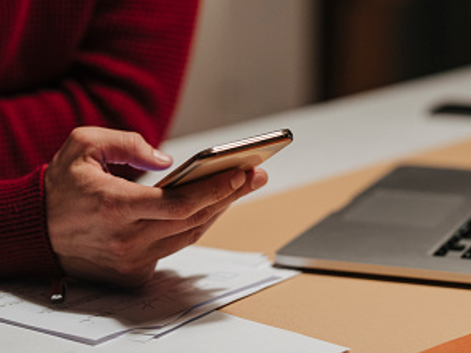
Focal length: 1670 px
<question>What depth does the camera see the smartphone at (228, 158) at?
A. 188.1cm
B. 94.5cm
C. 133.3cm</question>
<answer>C. 133.3cm</answer>
